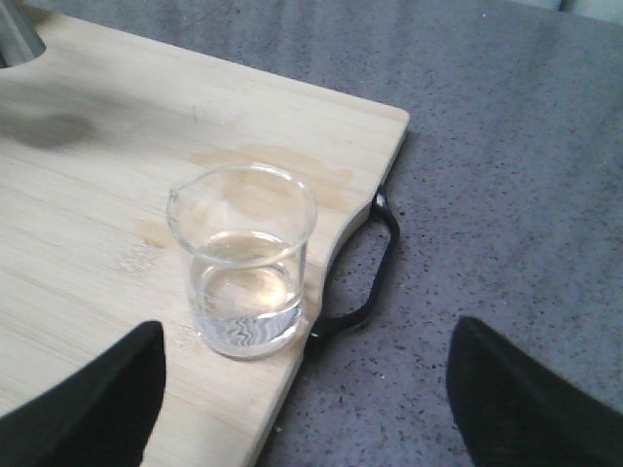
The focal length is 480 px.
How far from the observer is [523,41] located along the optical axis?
474mm

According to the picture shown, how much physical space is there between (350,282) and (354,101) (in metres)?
0.145

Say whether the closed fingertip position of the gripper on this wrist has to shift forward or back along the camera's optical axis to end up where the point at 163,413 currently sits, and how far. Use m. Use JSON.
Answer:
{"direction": "forward", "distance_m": 0.049}

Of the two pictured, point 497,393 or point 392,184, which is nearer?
point 497,393

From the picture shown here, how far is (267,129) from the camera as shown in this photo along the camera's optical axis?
0.972ft

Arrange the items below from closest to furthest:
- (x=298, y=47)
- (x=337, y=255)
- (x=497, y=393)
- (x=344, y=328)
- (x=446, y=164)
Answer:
(x=497, y=393)
(x=344, y=328)
(x=337, y=255)
(x=446, y=164)
(x=298, y=47)

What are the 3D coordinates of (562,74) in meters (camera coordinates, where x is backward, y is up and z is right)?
(-0.429, 0.133, 0.220)

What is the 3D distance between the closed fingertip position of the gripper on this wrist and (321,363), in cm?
9.3

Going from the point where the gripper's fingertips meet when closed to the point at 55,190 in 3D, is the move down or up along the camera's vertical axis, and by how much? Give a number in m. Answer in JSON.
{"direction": "up", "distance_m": 0.048}

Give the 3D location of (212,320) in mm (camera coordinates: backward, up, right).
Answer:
(-175, -36, -38)

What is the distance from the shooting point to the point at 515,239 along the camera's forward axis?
271mm

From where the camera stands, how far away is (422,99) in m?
0.377

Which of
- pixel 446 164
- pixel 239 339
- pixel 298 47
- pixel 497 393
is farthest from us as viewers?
pixel 298 47

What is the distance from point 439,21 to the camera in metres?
0.493

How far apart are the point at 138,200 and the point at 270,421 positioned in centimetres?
13.0

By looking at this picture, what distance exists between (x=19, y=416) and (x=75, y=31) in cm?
36.8

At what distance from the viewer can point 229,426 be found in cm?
16.5

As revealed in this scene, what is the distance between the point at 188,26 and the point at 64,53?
0.405ft

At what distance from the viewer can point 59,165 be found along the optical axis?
0.837ft

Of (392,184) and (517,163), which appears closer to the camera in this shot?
(392,184)

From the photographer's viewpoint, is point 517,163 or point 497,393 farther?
point 517,163

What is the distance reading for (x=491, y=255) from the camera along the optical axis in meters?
0.261

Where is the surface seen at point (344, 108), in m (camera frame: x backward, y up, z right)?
(-0.321, 0.077, 0.019)

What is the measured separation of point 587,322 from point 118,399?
0.735 ft

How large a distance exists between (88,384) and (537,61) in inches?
18.49

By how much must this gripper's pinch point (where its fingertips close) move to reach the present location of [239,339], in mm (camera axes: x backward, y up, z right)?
(-61, -11, -29)

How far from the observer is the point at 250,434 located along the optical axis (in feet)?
0.536
